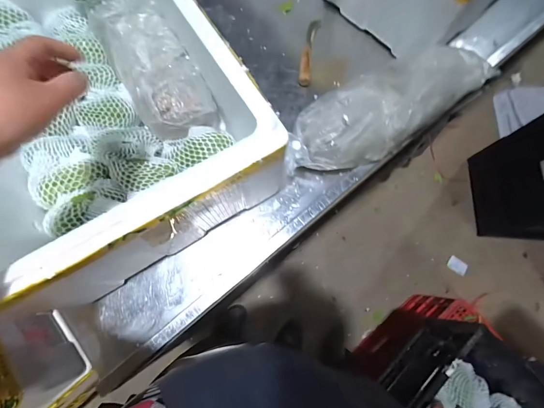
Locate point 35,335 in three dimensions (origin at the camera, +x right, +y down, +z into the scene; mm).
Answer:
(-461, 257, 548)

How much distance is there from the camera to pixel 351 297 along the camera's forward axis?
121.0 cm

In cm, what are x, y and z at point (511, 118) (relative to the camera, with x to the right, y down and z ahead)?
(104.7, -37.3, 122.7)

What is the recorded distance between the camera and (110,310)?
458 millimetres

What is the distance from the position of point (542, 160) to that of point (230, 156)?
111.8 centimetres

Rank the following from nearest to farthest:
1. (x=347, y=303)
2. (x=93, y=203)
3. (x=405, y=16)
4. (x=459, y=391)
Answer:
1. (x=93, y=203)
2. (x=405, y=16)
3. (x=459, y=391)
4. (x=347, y=303)

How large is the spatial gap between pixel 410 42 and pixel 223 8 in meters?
0.402

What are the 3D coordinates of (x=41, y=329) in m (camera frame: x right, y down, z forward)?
(-0.458, 0.250, 0.559)

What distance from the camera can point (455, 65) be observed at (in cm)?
45.4

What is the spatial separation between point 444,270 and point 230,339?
1000 mm

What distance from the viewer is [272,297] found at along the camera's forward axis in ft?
3.804

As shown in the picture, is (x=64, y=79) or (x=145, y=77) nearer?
(x=64, y=79)

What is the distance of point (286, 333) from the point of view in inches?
45.00

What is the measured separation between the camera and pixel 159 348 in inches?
16.88

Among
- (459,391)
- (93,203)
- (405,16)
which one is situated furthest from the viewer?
(459,391)

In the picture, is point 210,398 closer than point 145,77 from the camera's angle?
Yes

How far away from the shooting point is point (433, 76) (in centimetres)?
44.6

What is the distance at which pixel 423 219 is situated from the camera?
4.034 ft

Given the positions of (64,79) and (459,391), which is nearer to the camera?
(64,79)

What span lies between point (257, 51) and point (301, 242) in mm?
811

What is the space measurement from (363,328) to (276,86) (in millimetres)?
1045

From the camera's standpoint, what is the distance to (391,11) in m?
0.524

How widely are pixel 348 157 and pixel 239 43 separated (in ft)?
1.137
